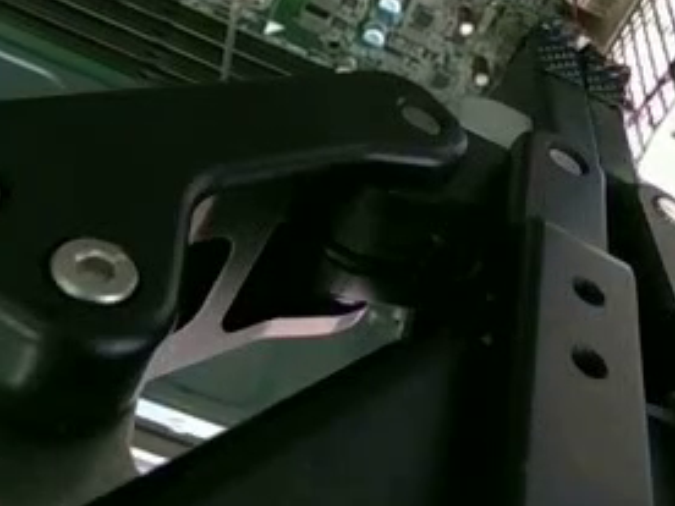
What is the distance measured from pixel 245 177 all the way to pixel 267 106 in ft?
0.041

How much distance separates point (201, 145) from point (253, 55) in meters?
0.293

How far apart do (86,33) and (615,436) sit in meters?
0.345

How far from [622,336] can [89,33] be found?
333 millimetres

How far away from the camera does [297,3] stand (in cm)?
36.4

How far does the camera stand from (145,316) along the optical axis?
76 millimetres

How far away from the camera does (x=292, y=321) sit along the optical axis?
0.108m

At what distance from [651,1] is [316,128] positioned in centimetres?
22.0

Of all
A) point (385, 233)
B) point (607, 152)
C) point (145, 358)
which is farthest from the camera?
point (607, 152)

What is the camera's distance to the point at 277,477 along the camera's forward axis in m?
0.071

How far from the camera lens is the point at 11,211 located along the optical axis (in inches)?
3.14

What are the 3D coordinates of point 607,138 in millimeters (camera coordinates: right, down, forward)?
(39, -16, 135)

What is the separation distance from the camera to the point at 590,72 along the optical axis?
15.2 centimetres

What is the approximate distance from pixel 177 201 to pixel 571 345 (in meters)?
0.036

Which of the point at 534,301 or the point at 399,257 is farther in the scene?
the point at 399,257

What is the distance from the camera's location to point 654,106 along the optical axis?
225 millimetres

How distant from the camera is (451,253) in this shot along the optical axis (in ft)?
0.362

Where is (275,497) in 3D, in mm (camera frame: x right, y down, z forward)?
(-4, 17, 69)

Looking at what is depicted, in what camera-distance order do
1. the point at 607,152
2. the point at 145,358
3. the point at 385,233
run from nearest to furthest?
1. the point at 145,358
2. the point at 385,233
3. the point at 607,152

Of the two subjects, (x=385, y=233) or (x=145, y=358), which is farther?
(x=385, y=233)

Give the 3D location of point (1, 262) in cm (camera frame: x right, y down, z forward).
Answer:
(-2.4, 0.0, 7.5)

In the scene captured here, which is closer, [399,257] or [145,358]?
[145,358]

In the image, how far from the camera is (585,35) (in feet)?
1.075
